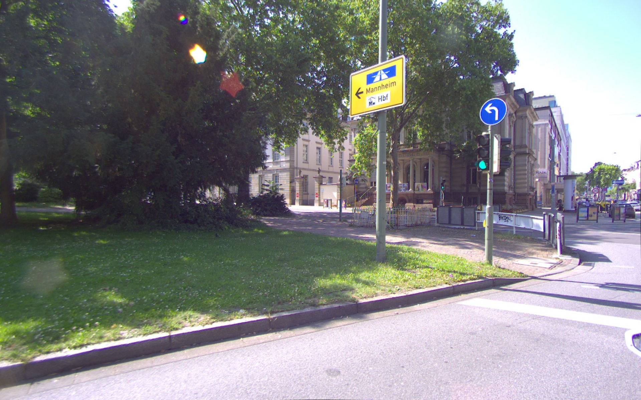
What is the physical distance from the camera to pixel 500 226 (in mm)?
17106

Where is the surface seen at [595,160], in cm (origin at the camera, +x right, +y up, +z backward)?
(4524, 674, -5449)

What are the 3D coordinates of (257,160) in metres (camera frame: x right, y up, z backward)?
(-2.65, 1.63, -13.37)

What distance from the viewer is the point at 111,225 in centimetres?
1062

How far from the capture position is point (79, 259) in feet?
20.4

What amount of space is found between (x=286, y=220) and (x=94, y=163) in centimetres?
900

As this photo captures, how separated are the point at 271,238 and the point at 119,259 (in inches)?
171

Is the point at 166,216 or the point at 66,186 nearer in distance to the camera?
the point at 166,216

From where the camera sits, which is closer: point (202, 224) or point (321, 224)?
point (202, 224)

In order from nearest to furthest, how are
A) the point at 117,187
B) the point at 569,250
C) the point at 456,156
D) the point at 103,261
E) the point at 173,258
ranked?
the point at 103,261, the point at 173,258, the point at 569,250, the point at 117,187, the point at 456,156

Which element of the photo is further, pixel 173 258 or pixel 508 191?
pixel 508 191

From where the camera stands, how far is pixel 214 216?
13009 mm

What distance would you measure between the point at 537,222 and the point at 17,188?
34.9 m

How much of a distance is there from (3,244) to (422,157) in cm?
3681

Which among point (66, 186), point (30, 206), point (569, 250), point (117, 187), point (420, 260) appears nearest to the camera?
point (420, 260)

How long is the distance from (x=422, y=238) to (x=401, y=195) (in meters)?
28.3

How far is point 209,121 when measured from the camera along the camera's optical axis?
13.3m

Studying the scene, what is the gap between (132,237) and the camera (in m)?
9.14

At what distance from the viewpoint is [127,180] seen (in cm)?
1180

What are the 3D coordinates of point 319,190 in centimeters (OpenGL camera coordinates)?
(-52, 162, -4597)

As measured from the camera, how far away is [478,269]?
680cm

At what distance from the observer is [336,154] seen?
195ft

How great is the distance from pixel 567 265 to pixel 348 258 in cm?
577
